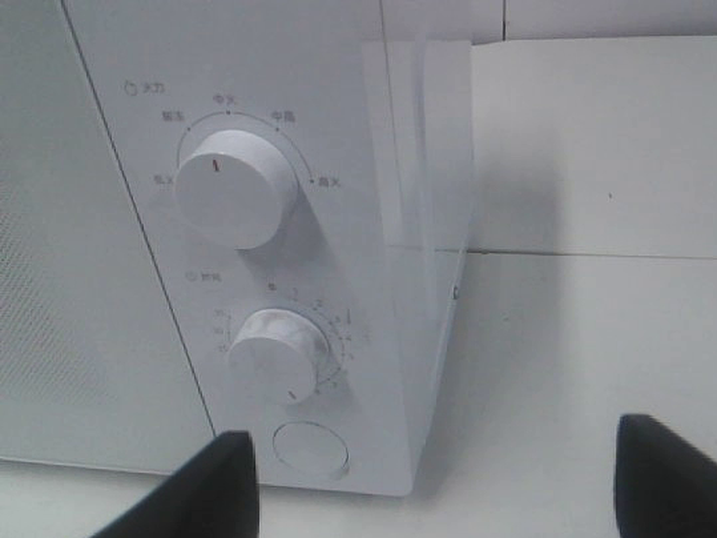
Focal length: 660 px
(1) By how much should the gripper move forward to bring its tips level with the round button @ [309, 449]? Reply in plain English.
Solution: The approach-axis offset between the TCP and the round button @ [309, 449] is 160mm.
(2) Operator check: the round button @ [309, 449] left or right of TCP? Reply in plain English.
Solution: To center on the round button @ [309, 449], the arm must translate left.
